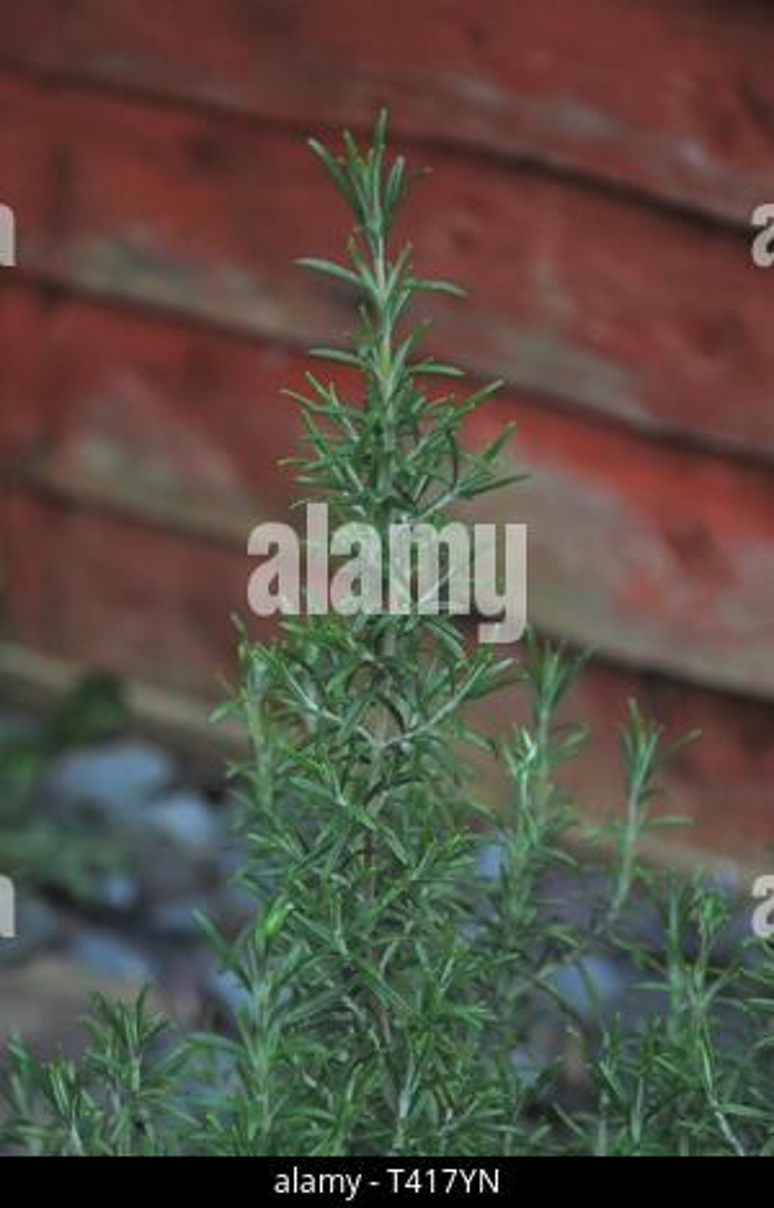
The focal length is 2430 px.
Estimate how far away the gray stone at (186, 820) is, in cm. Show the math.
Edge pixels: (148, 804), (217, 847)
Real size ≈ 11.5 cm
Apparent size = √((217 − 148)² + (847 − 804)²) = 81 px
Distance = focal length × real size ÷ apparent size = 2430 × 11.5 ÷ 81 = 345.0 cm
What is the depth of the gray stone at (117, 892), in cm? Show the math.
Edge pixels: (97, 894), (139, 894)
Real size ≈ 5.7 cm
Apparent size = 139 − 97 = 42 px
Distance = focal length × real size ÷ apparent size = 2430 × 5.7 ÷ 42 = 329.8 cm
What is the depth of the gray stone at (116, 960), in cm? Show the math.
Edge pixels: (73, 942), (152, 974)
Real size ≈ 11.2 cm
Apparent size = √((152 − 73)² + (974 − 942)²) = 85 px
Distance = focal length × real size ÷ apparent size = 2430 × 11.2 ÷ 85 = 320.2 cm
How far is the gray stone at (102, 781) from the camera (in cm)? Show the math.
Edge pixels: (48, 791), (172, 763)
Real size ≈ 18.4 cm
Apparent size = √((172 − 48)² + (791 − 763)²) = 127 px
Distance = focal length × real size ÷ apparent size = 2430 × 18.4 ÷ 127 = 352.1 cm
